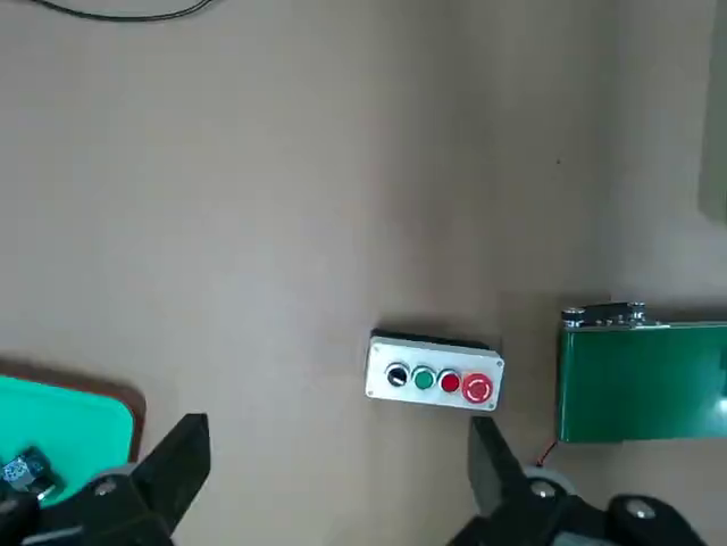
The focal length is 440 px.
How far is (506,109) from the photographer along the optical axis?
57.8cm

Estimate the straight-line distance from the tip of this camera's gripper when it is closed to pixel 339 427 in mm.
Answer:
505

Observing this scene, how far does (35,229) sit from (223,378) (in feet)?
1.05

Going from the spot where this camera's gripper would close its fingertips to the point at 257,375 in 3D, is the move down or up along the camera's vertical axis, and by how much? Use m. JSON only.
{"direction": "down", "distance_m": 0.085}

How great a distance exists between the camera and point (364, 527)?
0.66 meters

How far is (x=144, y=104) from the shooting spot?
1.856 feet

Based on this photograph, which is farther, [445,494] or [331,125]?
[445,494]

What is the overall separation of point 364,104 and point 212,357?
400 millimetres

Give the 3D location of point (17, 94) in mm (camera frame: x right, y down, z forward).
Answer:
(-445, -236, 561)

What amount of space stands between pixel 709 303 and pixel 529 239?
27.9 centimetres

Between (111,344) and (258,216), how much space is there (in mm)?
273

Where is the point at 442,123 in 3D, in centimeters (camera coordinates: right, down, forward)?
(10.1, -20.5, 57.8)

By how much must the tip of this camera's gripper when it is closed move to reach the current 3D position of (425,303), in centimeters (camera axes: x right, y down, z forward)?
(9.1, -1.8, 45.6)

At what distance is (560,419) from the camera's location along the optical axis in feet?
1.89

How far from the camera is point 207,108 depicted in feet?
1.86

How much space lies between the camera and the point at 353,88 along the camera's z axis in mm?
569

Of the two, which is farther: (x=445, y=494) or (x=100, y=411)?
(x=445, y=494)

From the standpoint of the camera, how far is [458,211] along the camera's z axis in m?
0.59

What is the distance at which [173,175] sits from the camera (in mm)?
579

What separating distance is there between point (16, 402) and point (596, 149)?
2.832 ft

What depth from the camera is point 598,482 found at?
656mm

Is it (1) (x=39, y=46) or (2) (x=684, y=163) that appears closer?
(1) (x=39, y=46)

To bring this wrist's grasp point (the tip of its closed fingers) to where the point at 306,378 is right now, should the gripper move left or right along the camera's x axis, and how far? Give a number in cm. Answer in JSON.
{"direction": "left", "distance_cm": 7.5}

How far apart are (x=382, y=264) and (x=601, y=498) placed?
0.49 m

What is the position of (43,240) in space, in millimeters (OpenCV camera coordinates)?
(-432, -52, 587)
